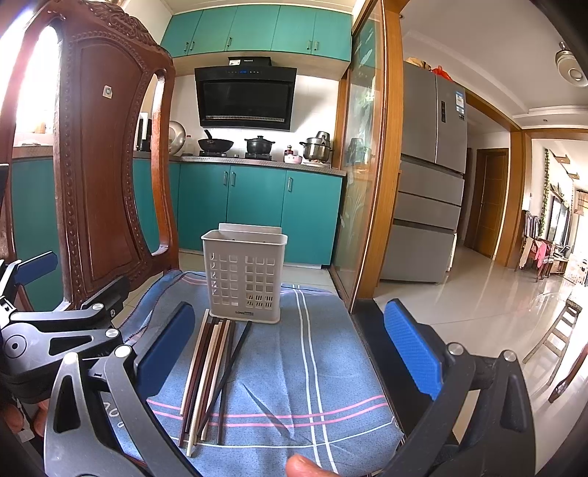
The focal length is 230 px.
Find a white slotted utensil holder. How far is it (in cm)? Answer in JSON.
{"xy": [244, 276], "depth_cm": 37.2}
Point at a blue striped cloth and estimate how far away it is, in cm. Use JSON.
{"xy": [294, 367], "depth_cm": 28.9}
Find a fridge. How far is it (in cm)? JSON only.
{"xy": [430, 184], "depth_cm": 148.6}
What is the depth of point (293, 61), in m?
1.595
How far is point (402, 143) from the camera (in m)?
1.414
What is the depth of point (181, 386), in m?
0.222
